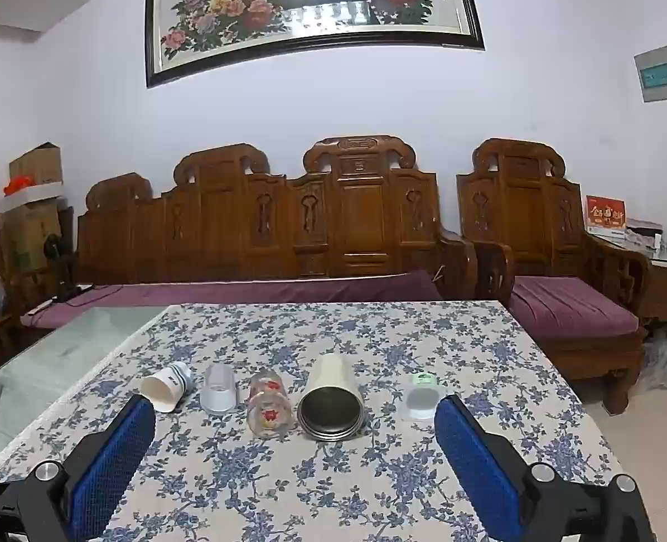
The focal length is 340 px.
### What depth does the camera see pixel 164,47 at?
Looking through the camera, pixel 164,47 is about 1.50 metres away.

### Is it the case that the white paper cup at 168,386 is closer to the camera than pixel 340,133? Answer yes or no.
Yes

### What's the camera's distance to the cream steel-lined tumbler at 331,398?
Along the camera's viewing axis, the cream steel-lined tumbler at 331,398 is 0.47 metres out.

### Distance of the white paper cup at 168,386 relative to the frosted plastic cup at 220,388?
The 3D distance between the frosted plastic cup at 220,388 and the white paper cup at 168,386 comes to 0.09 metres.

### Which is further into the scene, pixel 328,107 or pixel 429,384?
Looking at pixel 328,107 and pixel 429,384, the one further back is pixel 328,107.

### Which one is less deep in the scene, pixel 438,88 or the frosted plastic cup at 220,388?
Looking at pixel 438,88 and the frosted plastic cup at 220,388, the camera sits closer to the frosted plastic cup at 220,388.

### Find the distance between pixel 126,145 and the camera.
The distance from the camera to pixel 126,145 is 1.68 metres.

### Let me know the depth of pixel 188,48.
Measured from the camera, pixel 188,48 is 1.50 metres away.

